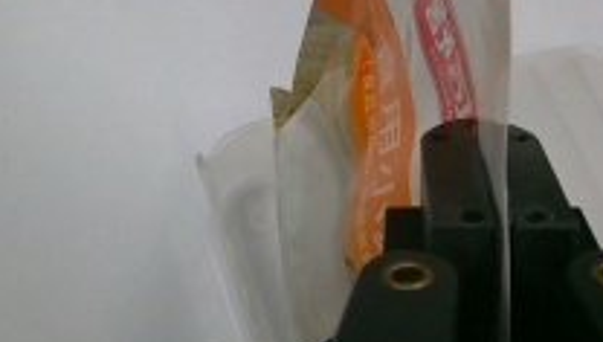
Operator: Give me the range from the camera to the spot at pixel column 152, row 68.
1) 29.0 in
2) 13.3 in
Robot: 2
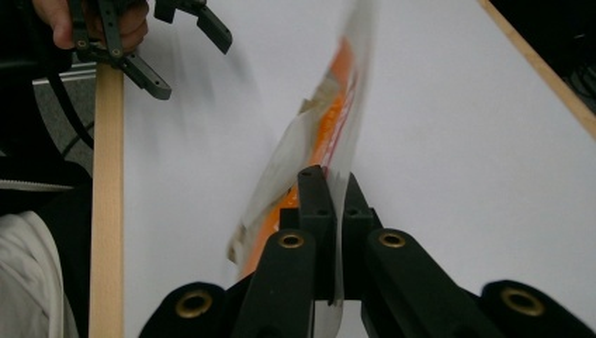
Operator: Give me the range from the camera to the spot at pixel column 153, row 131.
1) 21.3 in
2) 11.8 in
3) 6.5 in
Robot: 2
